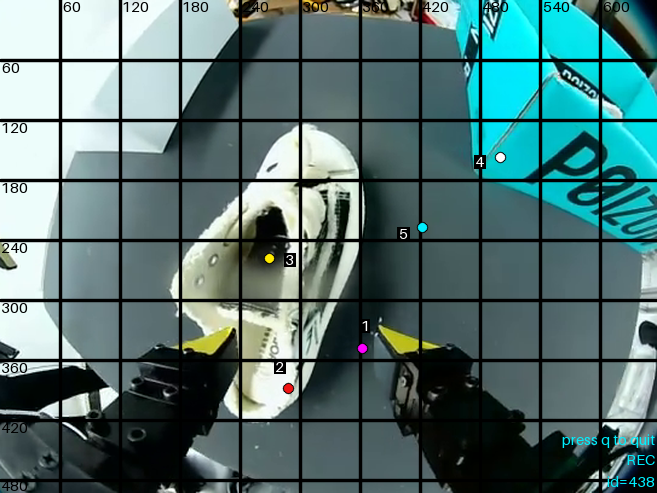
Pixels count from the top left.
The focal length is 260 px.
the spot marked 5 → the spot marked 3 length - 0.141 metres
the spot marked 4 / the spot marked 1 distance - 0.213 metres
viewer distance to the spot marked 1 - 0.218 metres
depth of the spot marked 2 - 0.167 metres
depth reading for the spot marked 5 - 0.227 metres
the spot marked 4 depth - 0.181 metres
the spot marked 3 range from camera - 0.176 metres
